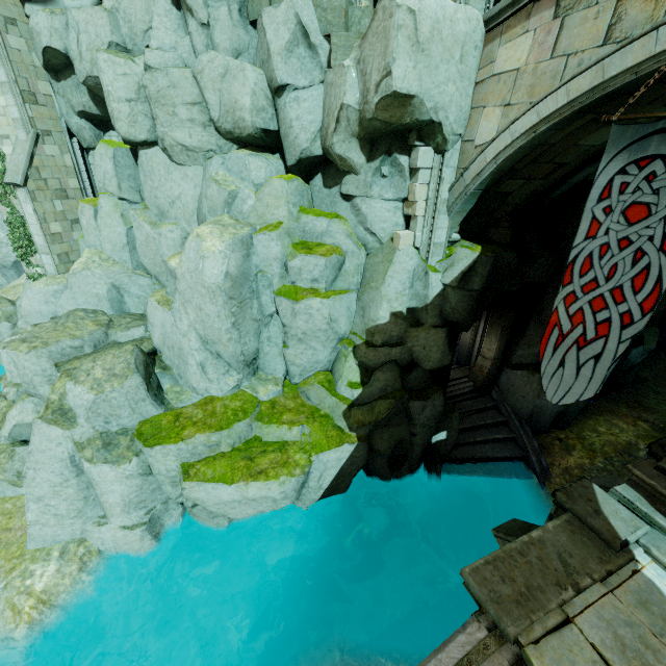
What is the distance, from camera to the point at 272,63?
355 inches

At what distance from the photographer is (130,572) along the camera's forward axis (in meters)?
9.59

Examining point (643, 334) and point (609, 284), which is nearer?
point (609, 284)

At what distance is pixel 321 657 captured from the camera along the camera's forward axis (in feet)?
25.6

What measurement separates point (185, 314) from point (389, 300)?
6.18 meters

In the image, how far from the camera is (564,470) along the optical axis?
39.4 feet

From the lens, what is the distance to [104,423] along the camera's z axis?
30.0 feet

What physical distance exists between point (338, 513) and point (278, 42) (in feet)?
46.4

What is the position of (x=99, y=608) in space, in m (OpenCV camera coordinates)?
(-6.09, 7.17, 8.68)

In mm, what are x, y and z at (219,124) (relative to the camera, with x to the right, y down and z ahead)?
(-3609, -6608, 10547)

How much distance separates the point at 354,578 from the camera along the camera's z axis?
9516 millimetres

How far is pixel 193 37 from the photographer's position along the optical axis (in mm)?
9477

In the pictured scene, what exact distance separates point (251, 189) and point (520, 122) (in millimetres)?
7712

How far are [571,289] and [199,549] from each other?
12111mm

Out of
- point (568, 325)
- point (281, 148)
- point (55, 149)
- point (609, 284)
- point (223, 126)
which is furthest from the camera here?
point (55, 149)

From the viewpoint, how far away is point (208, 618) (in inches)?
342

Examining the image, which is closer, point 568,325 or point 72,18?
point 568,325

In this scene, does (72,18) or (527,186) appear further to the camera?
(72,18)

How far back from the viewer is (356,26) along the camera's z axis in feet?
29.1

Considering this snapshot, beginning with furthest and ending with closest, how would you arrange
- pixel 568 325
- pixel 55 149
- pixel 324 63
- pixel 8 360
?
pixel 55 149
pixel 8 360
pixel 324 63
pixel 568 325

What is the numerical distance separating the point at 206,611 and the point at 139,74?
15.9 meters

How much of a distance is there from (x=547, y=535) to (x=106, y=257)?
634 inches

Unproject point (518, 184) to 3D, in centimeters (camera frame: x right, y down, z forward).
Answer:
(512, -409, 919)
